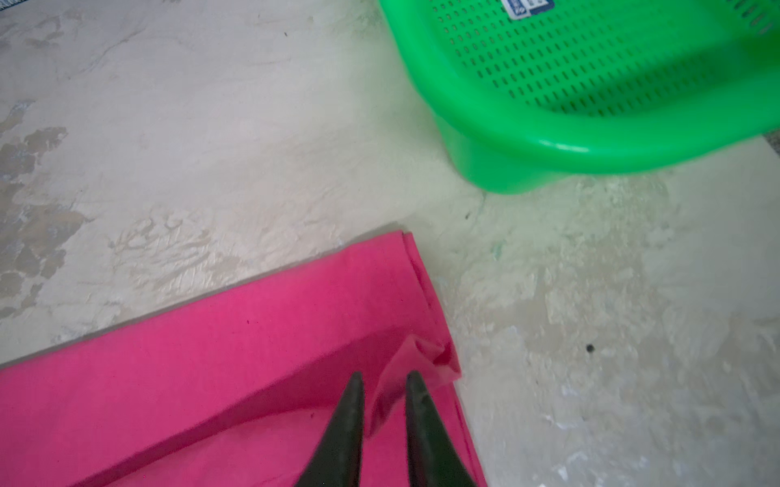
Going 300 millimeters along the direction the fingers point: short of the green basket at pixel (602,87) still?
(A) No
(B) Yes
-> A
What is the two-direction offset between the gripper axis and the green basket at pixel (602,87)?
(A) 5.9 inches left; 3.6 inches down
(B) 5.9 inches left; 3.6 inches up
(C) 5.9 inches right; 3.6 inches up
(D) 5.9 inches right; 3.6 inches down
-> C
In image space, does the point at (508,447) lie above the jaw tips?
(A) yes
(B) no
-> B
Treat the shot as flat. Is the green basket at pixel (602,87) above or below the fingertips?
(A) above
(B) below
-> A
